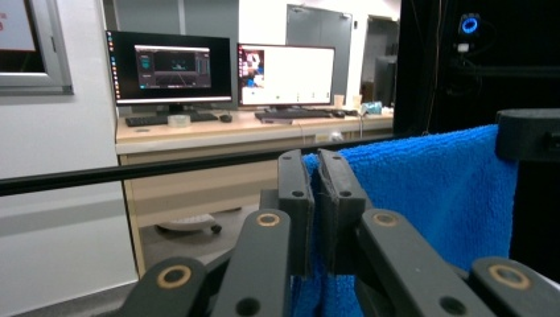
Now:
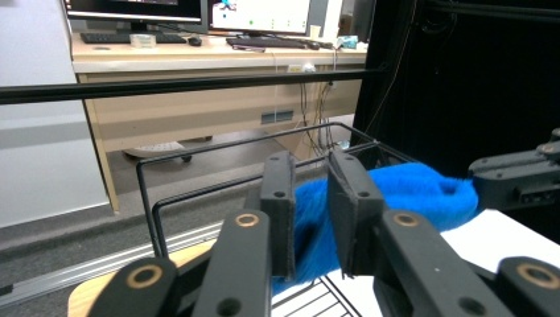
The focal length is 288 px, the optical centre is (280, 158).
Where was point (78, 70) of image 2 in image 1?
[120, 152]
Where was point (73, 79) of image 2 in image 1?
[114, 161]
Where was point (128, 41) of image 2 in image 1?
[166, 122]
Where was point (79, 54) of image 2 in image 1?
[122, 137]
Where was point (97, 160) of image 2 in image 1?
[129, 236]
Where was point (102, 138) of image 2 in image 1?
[136, 213]
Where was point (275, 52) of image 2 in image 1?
[302, 123]
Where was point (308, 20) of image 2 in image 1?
[331, 91]
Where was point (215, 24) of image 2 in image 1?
[245, 101]
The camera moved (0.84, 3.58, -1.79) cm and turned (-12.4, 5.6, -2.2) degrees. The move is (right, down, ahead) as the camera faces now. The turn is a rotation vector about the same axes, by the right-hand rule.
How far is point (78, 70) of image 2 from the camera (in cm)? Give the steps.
Same point in image 1: (120, 152)
Lens distortion: small
Without the rotation = (120, 152) rotated by (12.4, -5.6, 2.2) degrees = (76, 78)
Parallax in y = 78 − 70 = 8 px, too small to triangulate
Estimated depth ≈ 102.7 cm
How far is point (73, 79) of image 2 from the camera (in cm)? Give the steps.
Same point in image 1: (114, 161)
Lens distortion: small
Without the rotation = (114, 161) rotated by (12.4, -5.6, 2.2) degrees = (70, 88)
Parallax in y = 88 − 79 = 9 px, too small to triangulate
Estimated depth ≈ 103.0 cm
